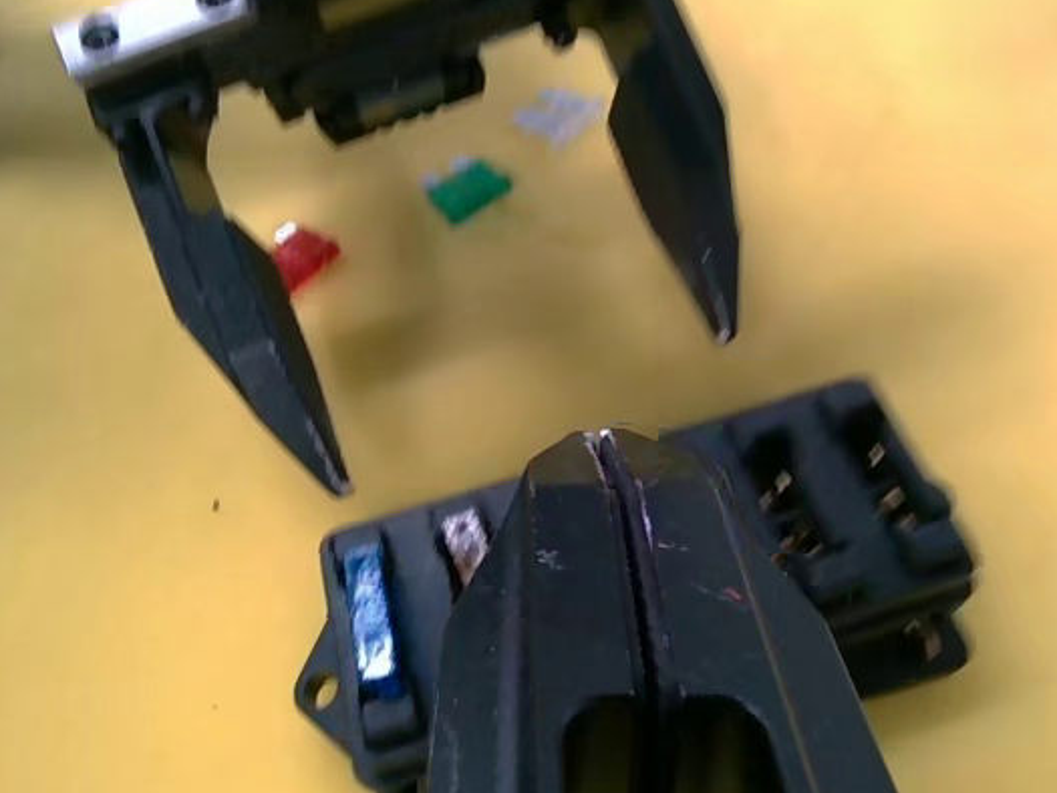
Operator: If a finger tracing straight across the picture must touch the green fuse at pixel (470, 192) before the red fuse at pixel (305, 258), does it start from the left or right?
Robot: right
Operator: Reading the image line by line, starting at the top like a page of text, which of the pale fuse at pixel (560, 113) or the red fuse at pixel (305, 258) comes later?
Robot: the red fuse
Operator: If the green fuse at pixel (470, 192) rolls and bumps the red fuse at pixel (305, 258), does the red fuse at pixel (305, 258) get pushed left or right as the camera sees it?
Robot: left
